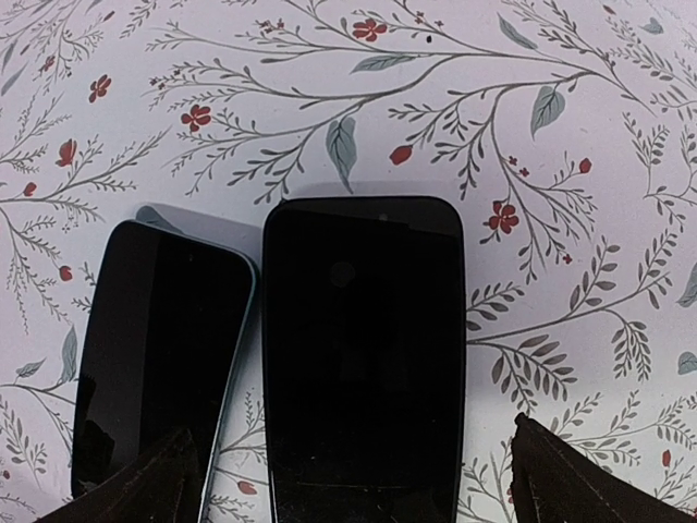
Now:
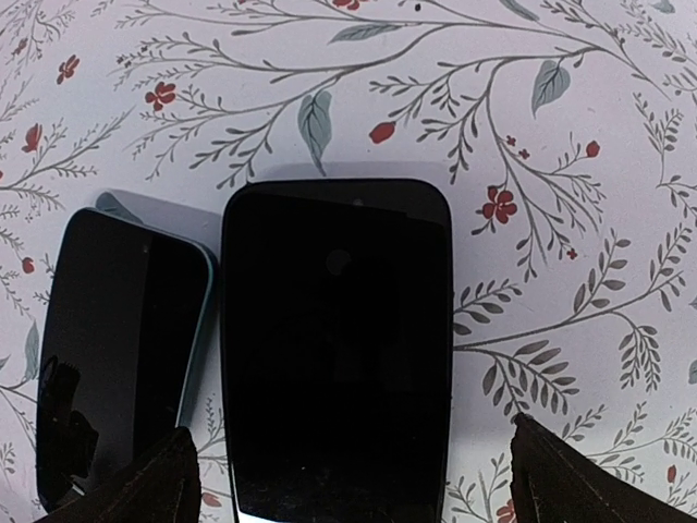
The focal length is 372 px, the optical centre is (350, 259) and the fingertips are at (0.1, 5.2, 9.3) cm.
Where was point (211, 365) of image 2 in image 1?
[252, 362]
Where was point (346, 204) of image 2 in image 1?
[372, 219]
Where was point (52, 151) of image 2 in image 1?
[89, 166]
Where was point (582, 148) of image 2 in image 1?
[575, 165]
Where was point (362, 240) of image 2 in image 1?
[387, 249]
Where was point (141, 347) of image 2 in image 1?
[186, 346]
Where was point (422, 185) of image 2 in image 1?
[436, 201]
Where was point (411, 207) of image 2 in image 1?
[427, 221]
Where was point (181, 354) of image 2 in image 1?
[226, 352]
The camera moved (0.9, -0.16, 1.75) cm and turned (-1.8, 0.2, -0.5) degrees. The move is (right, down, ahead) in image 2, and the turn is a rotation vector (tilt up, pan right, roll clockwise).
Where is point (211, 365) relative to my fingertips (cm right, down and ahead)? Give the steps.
Same point in image 1: (252, 362)
Lens distortion: too large to triangulate
Depth by eye ≈ 11.7 cm
Right of the camera ≈ -4.7 cm
Down from the camera ≈ 3.6 cm
Offset = (right, down, depth) - fingertips = (-4.7, 3.6, 11.7) - (0.1, 5.2, 9.3) = (-4.8, -1.6, 2.4) cm
Between the fingers? no
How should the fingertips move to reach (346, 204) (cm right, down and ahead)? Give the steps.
Same point in image 1: (372, 219)
Lens distortion: small
With the camera's turn undone = (372, 219) rotated by (1.8, -0.2, 0.5) degrees = (371, 207)
Parallax in x = 371 - 346 = 25 px
Pixels from centre = 371 - 350 = 21 px
Depth = (focal length * move right - pixels from centre * move ahead) / parallax = (372 * 0.9 - 21 * 1.75) / 25 = (334.8 - 36.75) / 25 = 298.05 / 25 = 11.9 cm
Right of the camera = (x - centre x) * depth / focal length = (346 - 350) * 11.9 / 372 = -0.1 cm
Down from the camera = (y - centre y) * depth / focal length = (204 - 259) * 11.9 / 372 = -1.8 cm
Offset = (right, down, depth) - fingertips = (-0.1, -1.8, 11.9) - (0.1, 5.2, 9.3) = (-0.2, -7.0, 2.6) cm
Between the fingers? no
